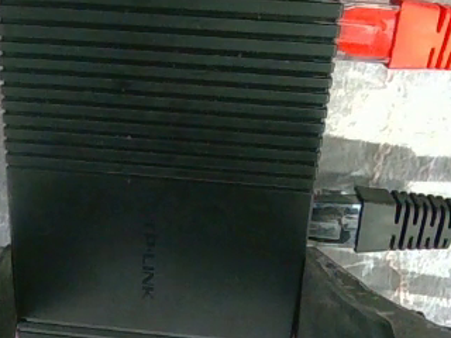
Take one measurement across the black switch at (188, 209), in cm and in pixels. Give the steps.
True size ≈ 6.4 cm
Opposite edges: (8, 199), (308, 216)
Size in the image = sqrt((308 - 8)^2 + (216 - 199)^2) = 300 px
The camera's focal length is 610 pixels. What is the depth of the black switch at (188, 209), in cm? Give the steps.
Distance from the camera = focal length * true size / size in the image = 610 * 6.4 / 300 = 13.0 cm
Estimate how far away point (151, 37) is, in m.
0.12
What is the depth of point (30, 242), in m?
0.14
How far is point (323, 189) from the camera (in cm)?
15.6
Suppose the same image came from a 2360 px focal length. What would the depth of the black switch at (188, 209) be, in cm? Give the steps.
Distance from the camera = focal length * true size / size in the image = 2360 * 6.4 / 300 = 50.3 cm
